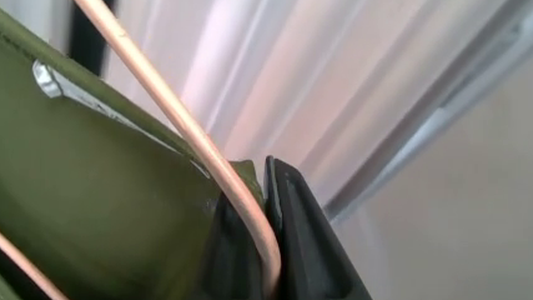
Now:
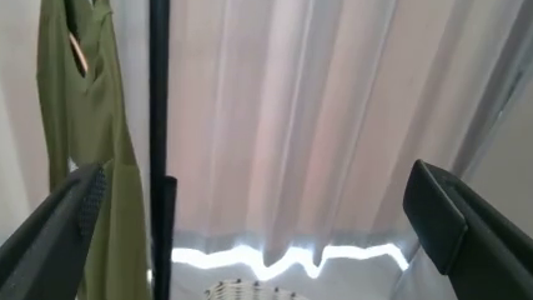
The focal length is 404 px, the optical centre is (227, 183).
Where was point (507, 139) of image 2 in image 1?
[439, 152]
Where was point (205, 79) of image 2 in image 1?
[133, 10]
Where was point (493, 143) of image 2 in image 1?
[425, 149]
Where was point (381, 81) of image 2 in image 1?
[337, 55]
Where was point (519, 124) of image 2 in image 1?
[456, 142]
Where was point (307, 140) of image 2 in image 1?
[242, 100]
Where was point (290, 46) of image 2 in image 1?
out of view
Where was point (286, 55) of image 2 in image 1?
[240, 3]
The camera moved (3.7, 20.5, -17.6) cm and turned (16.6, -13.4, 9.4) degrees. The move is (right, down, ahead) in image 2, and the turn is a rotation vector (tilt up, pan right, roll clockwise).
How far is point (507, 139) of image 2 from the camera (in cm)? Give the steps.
Match in image 1: (439, 152)
Lens distortion: small
Without the rotation = (439, 152) rotated by (-16.6, 13.4, -9.4) degrees = (582, 225)
Shift in y = 225 - 139 = 86 px
Pixels from centre = 225 - 183 = 42 px
Depth = (focal length · move down - pixels from centre · move ahead) / shift = (404 · 20.5 - 42 · (-17.6)) / 86 = (8282 - (-739.2)) / 86 = 9021.2 / 86 = 104.9 cm
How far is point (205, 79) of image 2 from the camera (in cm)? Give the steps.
Match in image 1: (133, 10)
Lens distortion: small
Without the rotation = (133, 10) rotated by (-16.6, 13.4, -9.4) degrees = (217, 148)
Shift in y = 148 - 79 = 69 px
Pixels from centre = 148 - 183 = -35 px
Depth = (focal length · move down - pixels from centre · move ahead) / shift = (404 · 20.5 - (-35) · (-17.6)) / 69 = (8282 - 616) / 69 = 7666 / 69 = 111.1 cm
